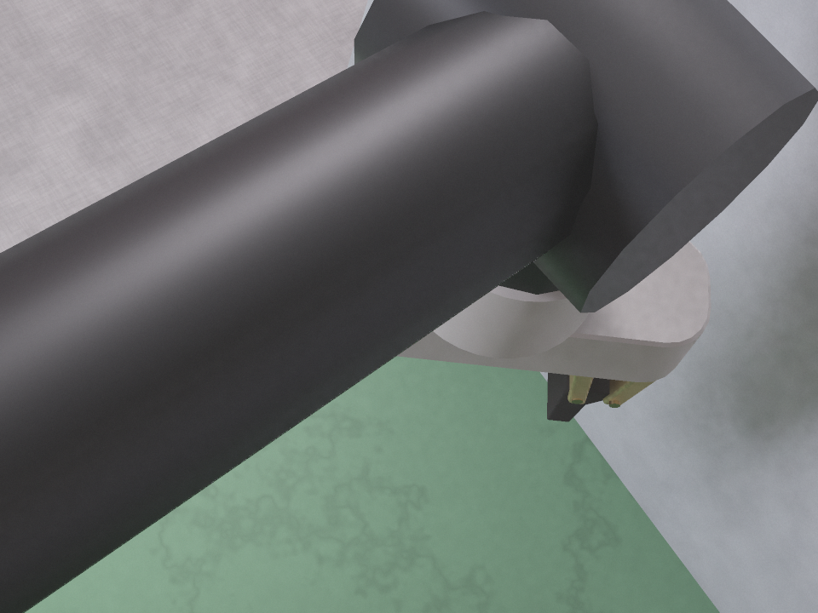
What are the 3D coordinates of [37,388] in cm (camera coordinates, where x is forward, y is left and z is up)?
(34.2, 7.4, -1.6)

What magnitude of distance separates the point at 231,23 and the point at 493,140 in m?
1.528

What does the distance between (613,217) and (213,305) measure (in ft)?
0.410

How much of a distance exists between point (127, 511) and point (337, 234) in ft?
0.260

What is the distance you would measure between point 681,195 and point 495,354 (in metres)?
0.150

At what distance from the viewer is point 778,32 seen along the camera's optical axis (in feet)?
2.071

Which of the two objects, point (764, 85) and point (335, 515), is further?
point (335, 515)

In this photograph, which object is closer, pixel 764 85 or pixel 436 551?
pixel 764 85

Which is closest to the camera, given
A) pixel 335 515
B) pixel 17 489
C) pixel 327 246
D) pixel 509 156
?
pixel 17 489

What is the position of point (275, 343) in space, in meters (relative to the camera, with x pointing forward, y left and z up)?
(0.378, 0.029, -0.008)

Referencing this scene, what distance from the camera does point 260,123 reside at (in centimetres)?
41.5

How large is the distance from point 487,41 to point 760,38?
78 mm

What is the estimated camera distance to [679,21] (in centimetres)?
45.1

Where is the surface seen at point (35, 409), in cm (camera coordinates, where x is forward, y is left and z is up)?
(34.1, 7.4, -2.0)

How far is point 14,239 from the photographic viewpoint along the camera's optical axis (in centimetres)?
174.5

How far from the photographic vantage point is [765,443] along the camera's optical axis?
768 millimetres

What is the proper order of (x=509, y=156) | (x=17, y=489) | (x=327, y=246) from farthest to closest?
(x=509, y=156), (x=327, y=246), (x=17, y=489)

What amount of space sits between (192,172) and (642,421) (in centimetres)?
49.3

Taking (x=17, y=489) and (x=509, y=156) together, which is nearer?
(x=17, y=489)

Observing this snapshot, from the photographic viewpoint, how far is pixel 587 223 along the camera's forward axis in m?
0.452

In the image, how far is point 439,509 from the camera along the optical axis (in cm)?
87.0

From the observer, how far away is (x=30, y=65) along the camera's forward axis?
1836mm

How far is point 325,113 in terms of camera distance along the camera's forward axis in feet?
1.354
